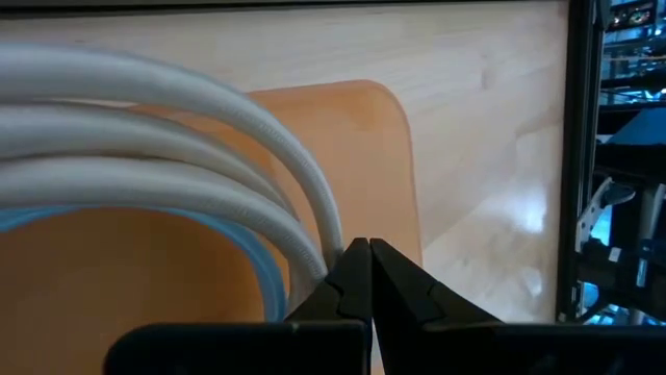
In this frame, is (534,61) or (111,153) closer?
(111,153)

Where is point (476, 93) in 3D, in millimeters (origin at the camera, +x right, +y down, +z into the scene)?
(103, -72, 246)

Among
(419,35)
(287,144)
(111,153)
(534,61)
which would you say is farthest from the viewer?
(534,61)

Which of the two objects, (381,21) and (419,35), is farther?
(419,35)

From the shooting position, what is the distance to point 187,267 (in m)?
0.12

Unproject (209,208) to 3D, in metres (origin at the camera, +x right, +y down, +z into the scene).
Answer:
(-0.028, 0.004, 0.074)

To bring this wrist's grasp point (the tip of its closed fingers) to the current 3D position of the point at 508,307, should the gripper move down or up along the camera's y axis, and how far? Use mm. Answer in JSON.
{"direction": "down", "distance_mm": 102}

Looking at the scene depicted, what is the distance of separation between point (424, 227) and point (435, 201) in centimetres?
2.0

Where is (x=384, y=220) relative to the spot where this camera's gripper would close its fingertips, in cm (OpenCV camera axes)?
(1.8, -0.2, 8.5)

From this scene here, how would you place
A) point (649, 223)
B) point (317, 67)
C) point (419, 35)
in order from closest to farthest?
point (317, 67)
point (419, 35)
point (649, 223)

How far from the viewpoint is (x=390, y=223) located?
0.653ft

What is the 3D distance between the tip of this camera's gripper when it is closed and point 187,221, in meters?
0.06

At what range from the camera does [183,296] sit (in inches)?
4.71

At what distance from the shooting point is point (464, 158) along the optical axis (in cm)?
24.8

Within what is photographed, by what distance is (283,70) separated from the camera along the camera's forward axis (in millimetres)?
138

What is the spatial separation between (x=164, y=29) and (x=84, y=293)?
3.35 inches

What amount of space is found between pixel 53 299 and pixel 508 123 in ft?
1.04

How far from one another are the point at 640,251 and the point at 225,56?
591mm

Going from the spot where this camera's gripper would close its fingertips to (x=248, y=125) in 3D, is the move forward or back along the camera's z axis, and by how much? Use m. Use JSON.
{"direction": "back", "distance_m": 0.029}

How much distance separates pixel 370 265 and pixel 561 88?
41.1cm

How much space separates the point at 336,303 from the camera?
64 millimetres

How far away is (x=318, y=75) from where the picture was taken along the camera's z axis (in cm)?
15.0

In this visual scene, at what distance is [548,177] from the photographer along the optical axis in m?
0.39

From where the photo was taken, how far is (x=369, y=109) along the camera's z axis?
0.17 metres

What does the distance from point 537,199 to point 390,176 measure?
26.7 centimetres

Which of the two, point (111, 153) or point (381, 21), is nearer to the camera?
point (111, 153)

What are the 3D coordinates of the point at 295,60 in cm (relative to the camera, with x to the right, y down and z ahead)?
(-1.7, -5.4, 14.1)
